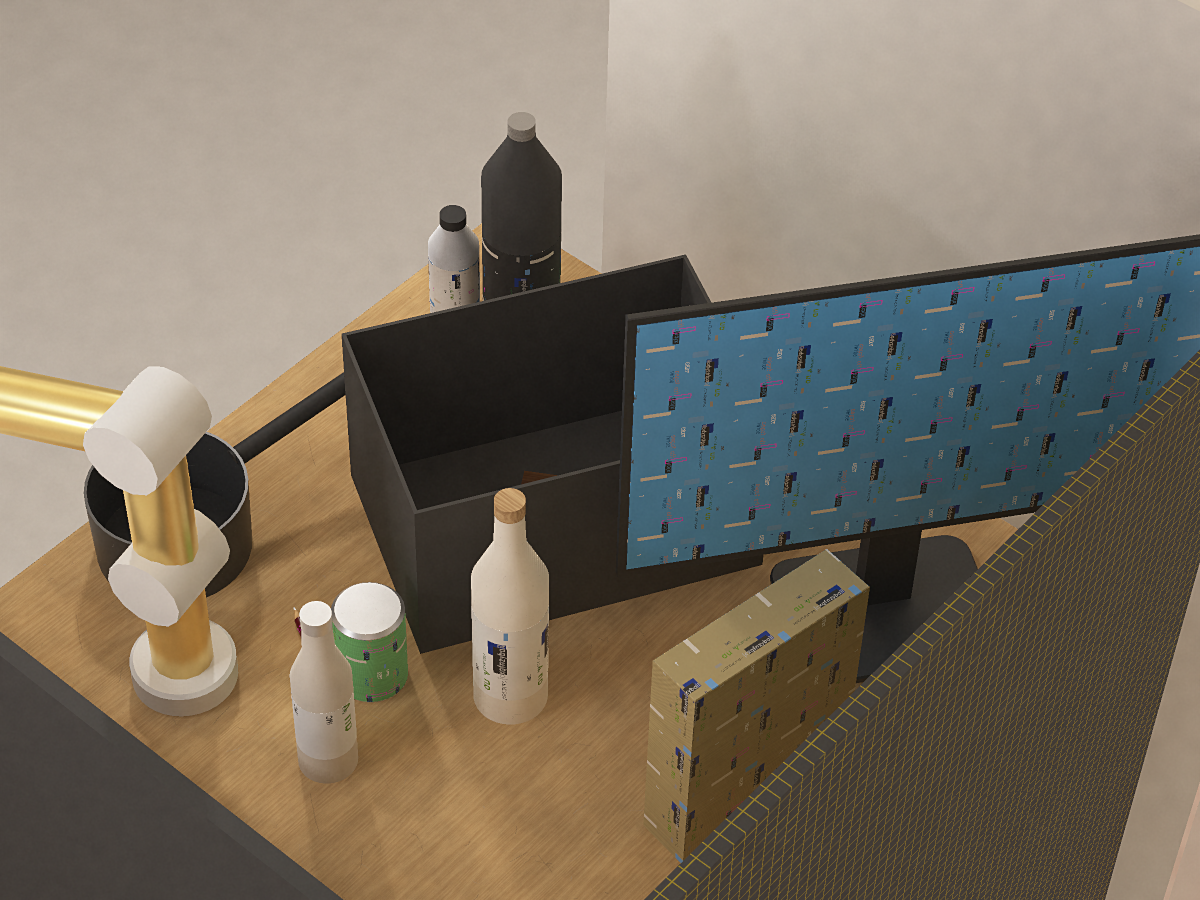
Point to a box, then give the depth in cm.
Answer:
(748, 697), 257.5 cm

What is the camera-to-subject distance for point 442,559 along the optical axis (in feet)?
9.099

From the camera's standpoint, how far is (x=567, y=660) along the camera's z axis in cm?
287.0

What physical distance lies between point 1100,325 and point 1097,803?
639 mm

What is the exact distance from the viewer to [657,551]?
9.046 feet

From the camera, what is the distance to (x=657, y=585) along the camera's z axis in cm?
292.5

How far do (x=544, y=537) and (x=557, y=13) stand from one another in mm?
2292

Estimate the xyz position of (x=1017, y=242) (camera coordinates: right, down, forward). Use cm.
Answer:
(46.0, -22.8, 306.4)

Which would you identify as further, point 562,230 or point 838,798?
point 562,230

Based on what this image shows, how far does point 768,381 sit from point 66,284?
2.105 meters

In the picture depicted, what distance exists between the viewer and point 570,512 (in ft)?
9.149

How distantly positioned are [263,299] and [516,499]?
1.891 metres

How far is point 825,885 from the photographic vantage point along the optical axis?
2408 millimetres

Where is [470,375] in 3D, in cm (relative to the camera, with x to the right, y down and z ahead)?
(-13.9, -8.0, 297.9)

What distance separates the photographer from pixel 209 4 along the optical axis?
492.4cm

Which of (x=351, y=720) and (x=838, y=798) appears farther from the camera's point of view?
(x=351, y=720)

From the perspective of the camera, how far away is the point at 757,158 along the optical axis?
3.284 meters

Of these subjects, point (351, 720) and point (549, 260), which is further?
point (549, 260)
